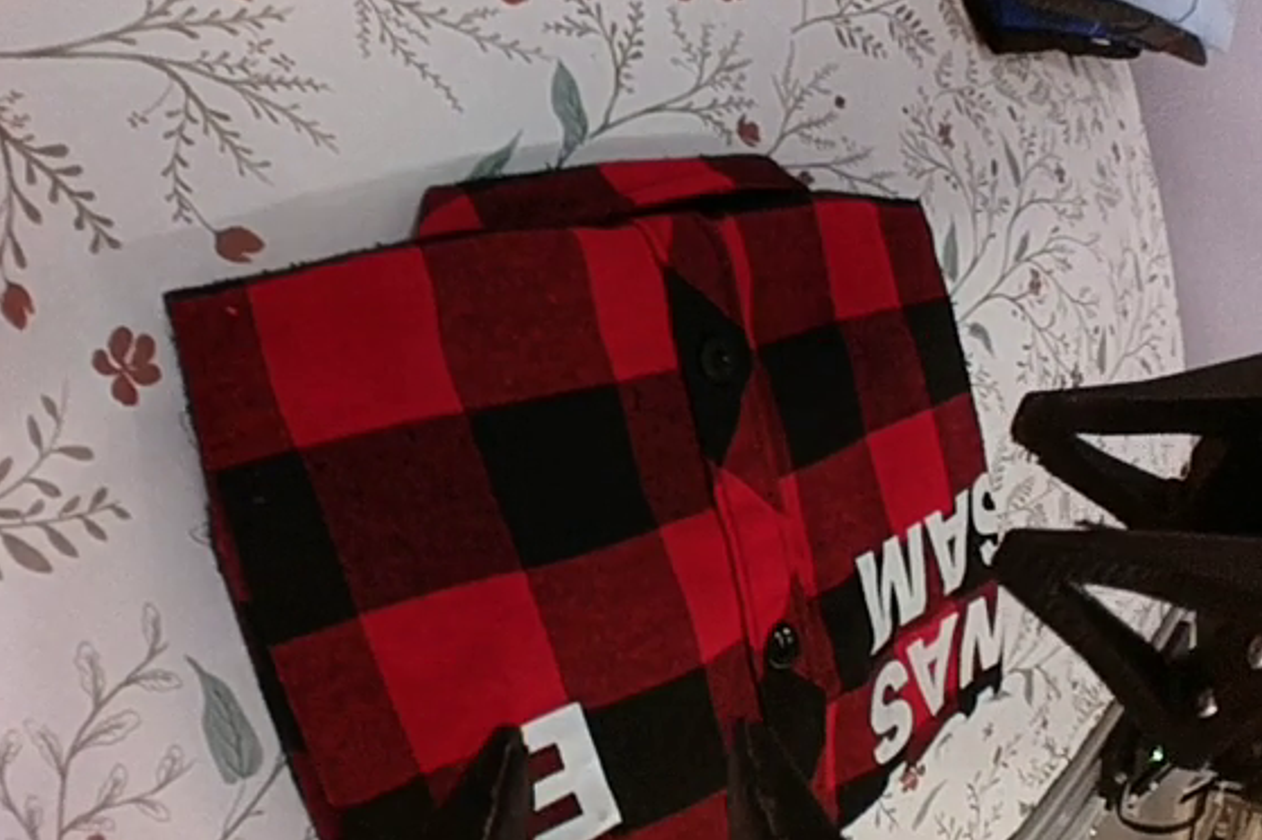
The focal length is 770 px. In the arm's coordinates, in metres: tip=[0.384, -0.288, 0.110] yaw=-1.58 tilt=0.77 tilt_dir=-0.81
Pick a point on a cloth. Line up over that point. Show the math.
Cloth: pixel (603, 466)
Going straight down, the gripper lands at: (431, 622)
Error right in the image ≈ 0.045 m
Error up in the image ≈ 0.032 m
Image right, in the arm's axes = (cos(yaw), sin(yaw)) = (cos(-1.58), sin(-1.58)) = (-0.009, -1.000)
Image up, in the arm's axes = (-sin(yaw), cos(yaw)) = (1.000, -0.009)
Move = error right * image right + error up * image up = 0.045 * (-0.009, -1.000) + 0.032 * (1.000, -0.009) = (0.032, -0.045) m
Goal = tip + move = (0.384, -0.288) + (0.032, -0.045) = (0.416, -0.333) m
Distance to move = sqrt(0.032^2 + (-0.045)^2) = 0.055 m
Lined up before the move (within 0.02 m)? 0.055 >= 0.02, so no
